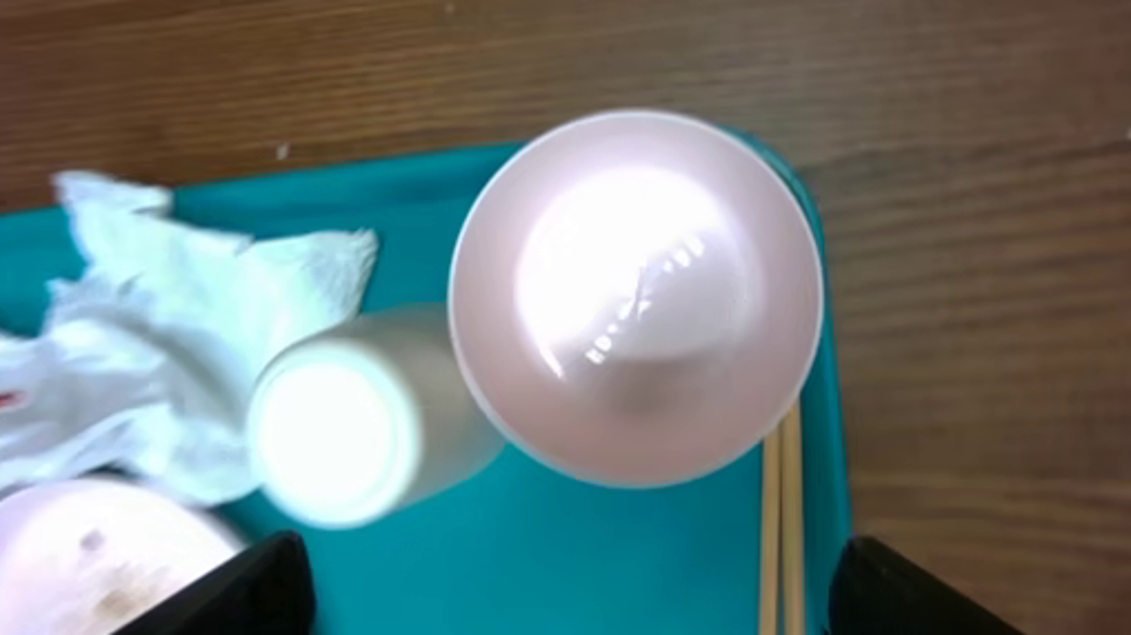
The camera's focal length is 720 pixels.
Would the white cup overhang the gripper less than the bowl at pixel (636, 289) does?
Yes
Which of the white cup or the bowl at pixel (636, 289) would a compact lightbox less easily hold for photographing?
The bowl
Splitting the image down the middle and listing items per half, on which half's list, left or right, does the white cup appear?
Left
